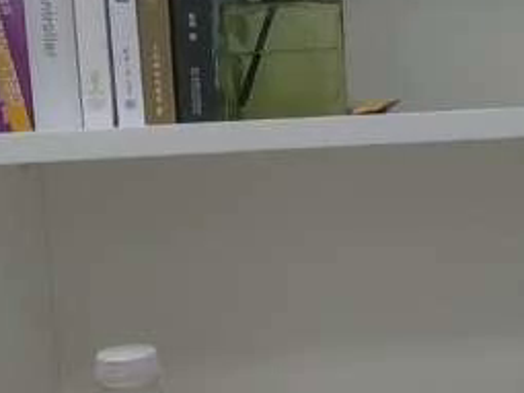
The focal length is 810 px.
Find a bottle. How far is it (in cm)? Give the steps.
Location: (126, 373)
Edge pixels: (100, 387), (161, 381)
Apparent size = sqrt((161 - 100)^2 + (387 - 381)^2) = 61 px
True size: about 3.9 cm
Distance from the camera = focal length * true size / apparent size = 810 * 3.9 / 61 = 51.8 cm
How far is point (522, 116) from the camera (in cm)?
50.5
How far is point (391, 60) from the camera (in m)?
0.730
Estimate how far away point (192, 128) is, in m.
0.497
